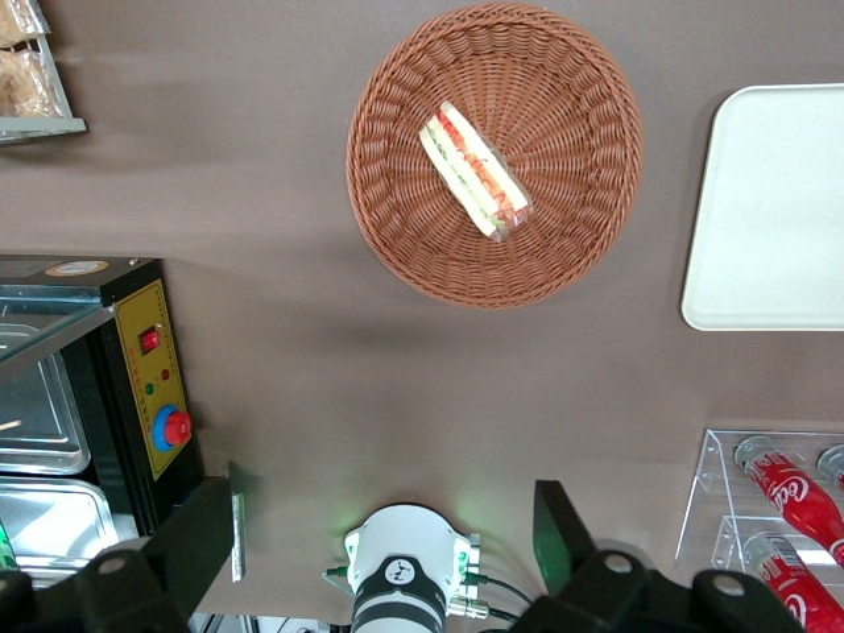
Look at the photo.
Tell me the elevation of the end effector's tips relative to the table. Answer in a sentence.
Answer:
The tool tip's height over the table is 46.0 cm.
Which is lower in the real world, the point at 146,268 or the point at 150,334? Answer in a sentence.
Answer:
Of the point at 146,268 and the point at 150,334, the point at 146,268 is lower.
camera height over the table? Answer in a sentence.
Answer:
The camera is 59.0 cm above the table.
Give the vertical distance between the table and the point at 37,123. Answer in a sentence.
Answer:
The point at 37,123 is 5.5 cm above the table.
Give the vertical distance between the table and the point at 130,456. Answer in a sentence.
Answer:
The point at 130,456 is 13.1 cm above the table.
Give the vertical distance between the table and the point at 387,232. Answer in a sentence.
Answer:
Measured up from the table, the point at 387,232 is at 4.2 cm.
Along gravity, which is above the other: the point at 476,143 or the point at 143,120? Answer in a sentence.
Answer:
The one that's higher is the point at 476,143.
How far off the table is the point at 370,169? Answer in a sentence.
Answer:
Measured up from the table, the point at 370,169 is at 3.8 cm.
